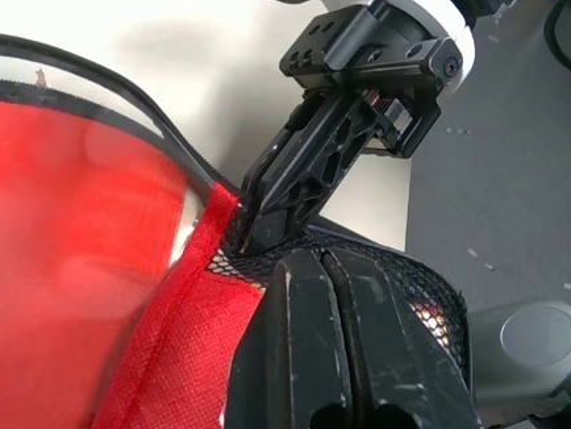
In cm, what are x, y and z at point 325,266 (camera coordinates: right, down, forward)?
(0.7, 0.8, 8.6)

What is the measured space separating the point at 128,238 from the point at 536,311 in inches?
9.45

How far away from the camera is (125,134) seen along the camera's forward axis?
215 millimetres

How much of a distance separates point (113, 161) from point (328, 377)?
169 millimetres

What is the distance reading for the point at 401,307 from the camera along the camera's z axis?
0.244 feet

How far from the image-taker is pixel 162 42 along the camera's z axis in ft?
0.982

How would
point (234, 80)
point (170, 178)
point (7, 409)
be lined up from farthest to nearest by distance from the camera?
point (234, 80), point (170, 178), point (7, 409)

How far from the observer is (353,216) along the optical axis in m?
0.250

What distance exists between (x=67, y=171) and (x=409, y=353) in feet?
0.574

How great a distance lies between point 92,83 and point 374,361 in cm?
20.6

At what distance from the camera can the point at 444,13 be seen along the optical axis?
0.607 ft

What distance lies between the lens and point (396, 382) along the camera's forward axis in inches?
2.44

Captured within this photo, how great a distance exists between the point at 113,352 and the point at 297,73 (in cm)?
12.7

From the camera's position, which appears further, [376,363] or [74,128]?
[74,128]

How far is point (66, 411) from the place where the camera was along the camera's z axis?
0.160 m

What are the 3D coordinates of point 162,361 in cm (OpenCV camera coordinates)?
(-4.1, 4.9, 17.1)

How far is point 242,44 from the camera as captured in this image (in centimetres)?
32.0

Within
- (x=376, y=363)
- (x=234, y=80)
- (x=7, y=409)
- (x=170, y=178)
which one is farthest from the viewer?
(x=234, y=80)

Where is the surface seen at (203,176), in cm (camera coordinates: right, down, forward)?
(-3.3, -1.5, 20.7)

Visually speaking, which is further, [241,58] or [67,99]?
[241,58]

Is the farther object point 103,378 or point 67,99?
point 67,99

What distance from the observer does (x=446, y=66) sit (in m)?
0.168
